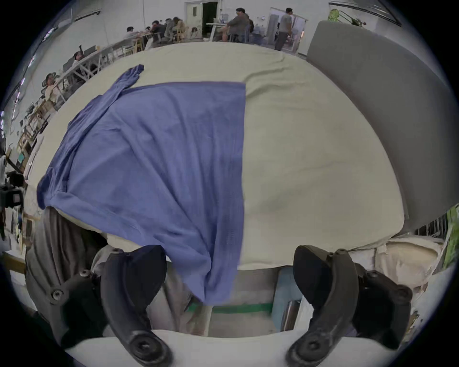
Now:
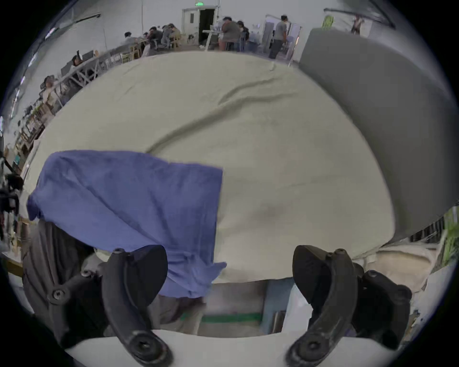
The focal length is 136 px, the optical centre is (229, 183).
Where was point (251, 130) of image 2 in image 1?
[266, 116]
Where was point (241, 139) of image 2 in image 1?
[257, 125]
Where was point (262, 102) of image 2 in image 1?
[275, 90]
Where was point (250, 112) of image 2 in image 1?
[264, 100]
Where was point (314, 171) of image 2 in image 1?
[329, 158]
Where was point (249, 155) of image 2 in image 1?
[267, 141]
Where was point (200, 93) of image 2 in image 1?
[212, 81]
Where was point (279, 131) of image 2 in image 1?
[294, 119]
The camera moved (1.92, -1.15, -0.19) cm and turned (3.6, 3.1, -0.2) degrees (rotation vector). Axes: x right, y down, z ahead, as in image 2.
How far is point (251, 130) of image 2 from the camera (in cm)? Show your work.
Match in image 1: (266, 116)
Lens distortion: too large to triangulate
Depth by eye ≈ 28.2 cm
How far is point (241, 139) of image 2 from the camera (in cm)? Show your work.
Match in image 1: (257, 125)
Lens distortion: small
Without the rotation = (257, 125) rotated by (-3.6, -3.1, 0.2) degrees = (249, 135)
Disparity in x = 249 − 241 = 8 px, too small to triangulate
Depth by eye ≈ 26.4 cm
